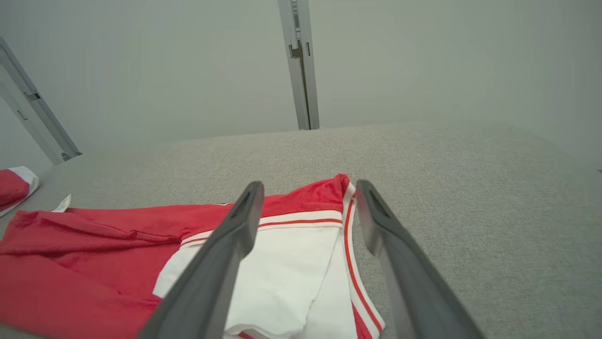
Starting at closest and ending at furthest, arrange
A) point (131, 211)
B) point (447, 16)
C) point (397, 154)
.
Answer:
1. point (131, 211)
2. point (397, 154)
3. point (447, 16)

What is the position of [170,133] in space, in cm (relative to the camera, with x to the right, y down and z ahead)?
(-49.2, -13.3, 87.2)

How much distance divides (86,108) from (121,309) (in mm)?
991

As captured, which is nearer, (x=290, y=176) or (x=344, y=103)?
(x=290, y=176)

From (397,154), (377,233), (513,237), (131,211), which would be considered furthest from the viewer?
(397,154)

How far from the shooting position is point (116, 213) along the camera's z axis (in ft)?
0.913

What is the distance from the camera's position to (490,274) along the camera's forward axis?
0.189 metres

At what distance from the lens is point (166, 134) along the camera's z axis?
87.8 centimetres

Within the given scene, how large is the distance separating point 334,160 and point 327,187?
0.107 m

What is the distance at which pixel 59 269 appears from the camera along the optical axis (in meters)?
0.239

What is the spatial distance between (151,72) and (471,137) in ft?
2.937

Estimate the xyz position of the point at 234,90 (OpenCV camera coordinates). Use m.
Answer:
(-0.214, -0.252, 0.753)

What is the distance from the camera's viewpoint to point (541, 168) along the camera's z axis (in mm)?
292

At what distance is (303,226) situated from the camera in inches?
9.24

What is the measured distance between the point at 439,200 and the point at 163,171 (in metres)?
0.418

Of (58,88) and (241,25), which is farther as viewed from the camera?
(58,88)

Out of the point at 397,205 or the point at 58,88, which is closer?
the point at 397,205

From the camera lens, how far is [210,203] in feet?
1.007

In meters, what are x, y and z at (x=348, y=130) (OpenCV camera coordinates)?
(0.095, -0.074, 0.459)

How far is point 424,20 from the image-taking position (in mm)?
584

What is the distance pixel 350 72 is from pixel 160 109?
26.24 inches

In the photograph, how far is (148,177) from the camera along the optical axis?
0.390 meters

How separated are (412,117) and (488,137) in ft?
1.213
